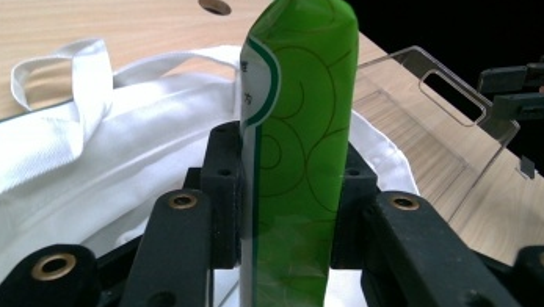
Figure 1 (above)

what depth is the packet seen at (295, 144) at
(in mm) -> 76 millimeters
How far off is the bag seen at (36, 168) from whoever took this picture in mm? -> 132 millimeters
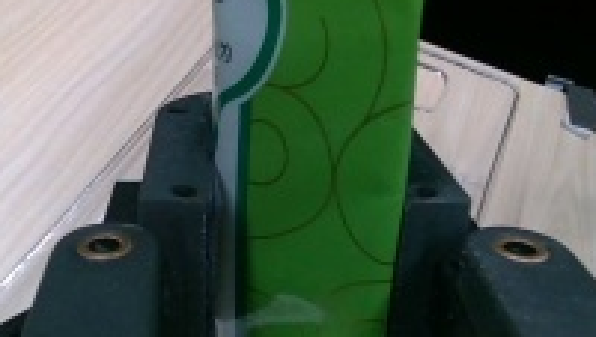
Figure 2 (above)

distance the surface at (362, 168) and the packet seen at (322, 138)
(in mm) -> 6 millimeters
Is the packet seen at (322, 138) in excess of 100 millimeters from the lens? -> nope
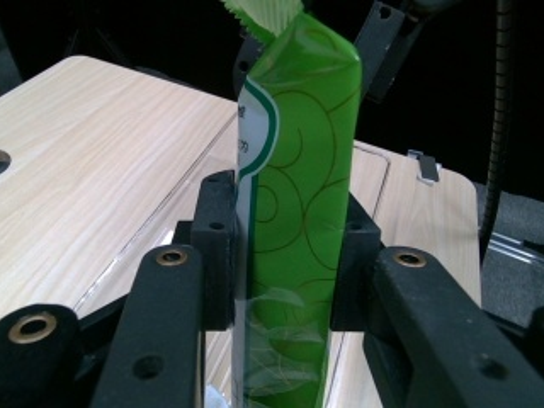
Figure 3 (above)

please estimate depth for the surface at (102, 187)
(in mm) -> 376 millimeters
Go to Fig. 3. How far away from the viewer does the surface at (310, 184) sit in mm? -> 76 millimeters
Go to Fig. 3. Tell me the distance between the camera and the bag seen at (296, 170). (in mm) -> 75 millimeters
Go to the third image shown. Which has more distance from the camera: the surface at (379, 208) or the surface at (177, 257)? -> the surface at (379, 208)
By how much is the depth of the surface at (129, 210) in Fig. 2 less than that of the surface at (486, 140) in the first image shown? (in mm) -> 443 millimeters
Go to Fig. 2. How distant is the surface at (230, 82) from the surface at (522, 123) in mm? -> 422 millimeters
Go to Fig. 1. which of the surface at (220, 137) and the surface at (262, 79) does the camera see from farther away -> the surface at (220, 137)
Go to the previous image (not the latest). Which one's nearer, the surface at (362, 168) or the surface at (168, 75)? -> the surface at (362, 168)
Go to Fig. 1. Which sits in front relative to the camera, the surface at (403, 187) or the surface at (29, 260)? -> the surface at (29, 260)
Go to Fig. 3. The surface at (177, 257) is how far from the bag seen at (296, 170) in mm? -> 31 millimeters
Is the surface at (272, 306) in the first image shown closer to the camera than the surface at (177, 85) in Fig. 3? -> yep
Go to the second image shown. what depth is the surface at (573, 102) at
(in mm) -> 488 millimeters
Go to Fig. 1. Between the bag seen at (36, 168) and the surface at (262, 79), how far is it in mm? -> 113 millimeters
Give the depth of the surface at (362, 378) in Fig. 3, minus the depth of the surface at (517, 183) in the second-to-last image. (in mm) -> -134 millimeters
